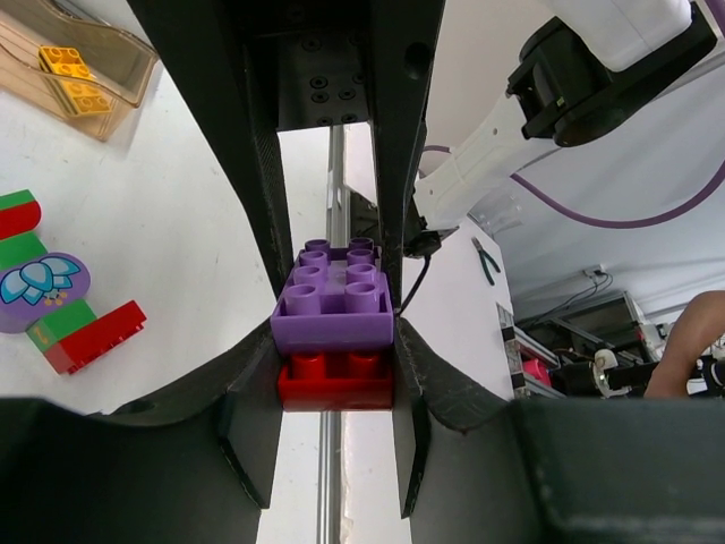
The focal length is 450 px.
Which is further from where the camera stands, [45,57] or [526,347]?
[526,347]

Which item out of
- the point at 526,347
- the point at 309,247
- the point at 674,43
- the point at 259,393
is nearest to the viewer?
the point at 259,393

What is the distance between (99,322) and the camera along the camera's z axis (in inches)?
12.82

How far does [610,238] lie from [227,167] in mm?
2423

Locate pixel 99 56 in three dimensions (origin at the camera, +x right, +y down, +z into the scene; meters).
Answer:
(-0.244, -0.211, 0.422)

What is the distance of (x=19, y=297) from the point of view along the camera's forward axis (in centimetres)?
29.3

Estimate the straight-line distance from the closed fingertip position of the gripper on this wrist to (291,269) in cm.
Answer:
2.6

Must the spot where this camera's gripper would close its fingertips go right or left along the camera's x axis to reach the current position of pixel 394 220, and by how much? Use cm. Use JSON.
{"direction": "right", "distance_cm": 1.8}

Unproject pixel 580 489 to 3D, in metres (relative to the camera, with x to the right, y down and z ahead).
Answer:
(0.015, 0.015, 0.030)

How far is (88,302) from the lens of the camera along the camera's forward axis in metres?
0.355

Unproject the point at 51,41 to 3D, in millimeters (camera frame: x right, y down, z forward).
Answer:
(-281, -218, 409)

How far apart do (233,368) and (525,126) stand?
0.387m

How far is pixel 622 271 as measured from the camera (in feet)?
8.265

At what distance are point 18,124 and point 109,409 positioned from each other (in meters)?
0.248

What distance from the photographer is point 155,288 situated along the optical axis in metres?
0.404

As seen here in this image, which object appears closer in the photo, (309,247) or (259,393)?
(259,393)

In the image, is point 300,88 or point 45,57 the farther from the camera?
point 45,57

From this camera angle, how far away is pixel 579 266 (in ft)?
8.099

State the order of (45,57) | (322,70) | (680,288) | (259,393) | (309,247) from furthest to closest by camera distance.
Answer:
(680,288) → (45,57) → (309,247) → (322,70) → (259,393)

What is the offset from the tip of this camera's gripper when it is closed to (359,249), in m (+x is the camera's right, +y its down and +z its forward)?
(0.007, -0.027, 0.016)

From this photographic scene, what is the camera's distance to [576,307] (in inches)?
112.42

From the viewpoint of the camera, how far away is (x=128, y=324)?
1.118ft

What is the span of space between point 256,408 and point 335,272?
6.5cm

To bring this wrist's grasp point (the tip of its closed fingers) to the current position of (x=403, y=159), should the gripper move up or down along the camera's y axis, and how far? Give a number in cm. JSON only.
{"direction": "up", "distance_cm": 5.1}

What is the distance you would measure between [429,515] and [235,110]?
0.106 metres

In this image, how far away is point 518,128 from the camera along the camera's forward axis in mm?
411

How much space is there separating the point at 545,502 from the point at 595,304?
3178mm
